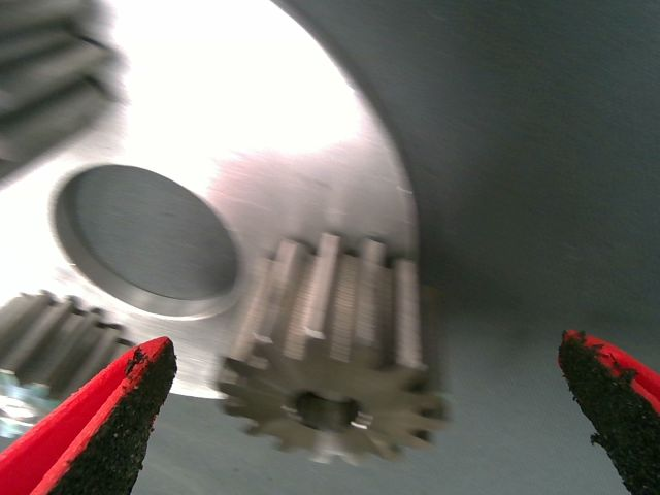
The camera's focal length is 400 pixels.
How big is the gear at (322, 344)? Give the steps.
True size ~ 4.9 cm
Endpoints: (308, 253), (341, 456)
Apparent size = sqrt((341 - 308)**2 + (456 - 253)**2) = 206 px
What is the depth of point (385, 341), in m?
0.078
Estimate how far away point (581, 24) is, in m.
0.068
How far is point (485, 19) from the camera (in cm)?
6.9
